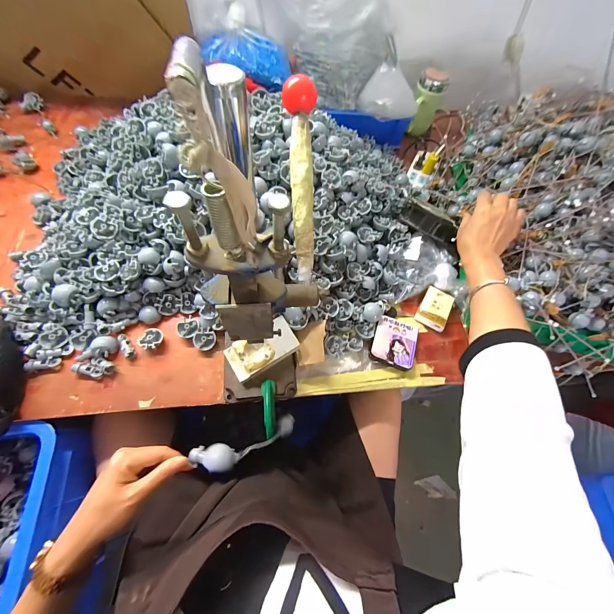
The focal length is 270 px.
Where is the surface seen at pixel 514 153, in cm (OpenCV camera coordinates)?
(43.8, -32.4, 56.3)

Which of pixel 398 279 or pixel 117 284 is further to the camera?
pixel 398 279

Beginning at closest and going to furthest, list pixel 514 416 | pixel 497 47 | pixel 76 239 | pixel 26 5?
pixel 514 416, pixel 76 239, pixel 26 5, pixel 497 47

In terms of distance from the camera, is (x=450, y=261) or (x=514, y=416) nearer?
(x=514, y=416)

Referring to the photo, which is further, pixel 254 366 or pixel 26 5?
pixel 26 5

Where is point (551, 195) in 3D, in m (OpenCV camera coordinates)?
(0.454, -0.206, 0.494)

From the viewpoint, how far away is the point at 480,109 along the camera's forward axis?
0.712 m

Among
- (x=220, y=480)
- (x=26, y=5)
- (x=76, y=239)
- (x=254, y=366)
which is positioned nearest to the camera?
(x=254, y=366)

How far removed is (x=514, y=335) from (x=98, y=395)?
61.1cm

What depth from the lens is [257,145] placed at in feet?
1.602

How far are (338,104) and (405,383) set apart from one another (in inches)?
27.82

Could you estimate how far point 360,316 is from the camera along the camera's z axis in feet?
1.610

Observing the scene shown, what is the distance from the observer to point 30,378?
42.5 centimetres

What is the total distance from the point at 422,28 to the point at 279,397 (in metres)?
1.144

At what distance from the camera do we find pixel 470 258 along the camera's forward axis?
1.418 feet

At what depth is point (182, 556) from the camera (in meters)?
0.255

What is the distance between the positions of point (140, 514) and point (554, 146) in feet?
3.250

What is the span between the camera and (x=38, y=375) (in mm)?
432

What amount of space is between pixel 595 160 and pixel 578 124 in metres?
0.089

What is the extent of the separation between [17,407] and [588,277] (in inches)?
35.39

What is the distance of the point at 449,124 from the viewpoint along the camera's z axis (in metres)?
0.847

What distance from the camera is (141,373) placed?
445 millimetres

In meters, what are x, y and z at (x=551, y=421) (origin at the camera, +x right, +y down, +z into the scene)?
(0.245, 0.115, 0.267)
